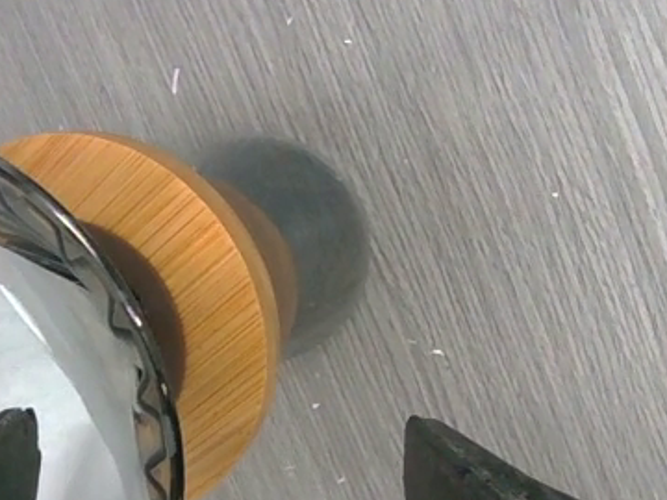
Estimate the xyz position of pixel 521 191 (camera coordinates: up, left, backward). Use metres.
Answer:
(0.020, -0.066, -0.302)

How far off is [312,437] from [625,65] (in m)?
0.18

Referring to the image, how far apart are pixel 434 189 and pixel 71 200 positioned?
0.16m

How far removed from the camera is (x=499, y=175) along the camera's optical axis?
0.30 meters

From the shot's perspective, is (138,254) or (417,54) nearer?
(138,254)

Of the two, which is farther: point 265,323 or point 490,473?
point 265,323

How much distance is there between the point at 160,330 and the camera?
7.18 inches

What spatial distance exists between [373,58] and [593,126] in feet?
0.26

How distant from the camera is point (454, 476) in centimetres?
11.5

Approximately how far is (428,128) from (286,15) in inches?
2.68

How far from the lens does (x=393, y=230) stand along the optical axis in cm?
31.4

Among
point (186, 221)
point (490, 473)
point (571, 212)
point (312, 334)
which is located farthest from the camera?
point (312, 334)

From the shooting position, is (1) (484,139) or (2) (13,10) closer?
(1) (484,139)

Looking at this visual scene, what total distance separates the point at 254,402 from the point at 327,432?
161mm

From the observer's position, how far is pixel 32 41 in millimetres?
335

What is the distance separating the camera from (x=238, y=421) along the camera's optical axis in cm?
18.3

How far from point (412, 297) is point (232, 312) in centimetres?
14.9

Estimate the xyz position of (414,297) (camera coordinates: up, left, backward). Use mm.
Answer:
(-19, -30, -317)

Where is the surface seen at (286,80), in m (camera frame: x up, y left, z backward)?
(0.064, 0.019, -0.314)

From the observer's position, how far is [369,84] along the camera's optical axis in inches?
12.11

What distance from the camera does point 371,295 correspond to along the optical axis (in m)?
0.32

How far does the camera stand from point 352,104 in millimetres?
310

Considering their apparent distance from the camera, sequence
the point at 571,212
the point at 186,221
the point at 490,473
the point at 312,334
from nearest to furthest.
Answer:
the point at 490,473 → the point at 186,221 → the point at 571,212 → the point at 312,334
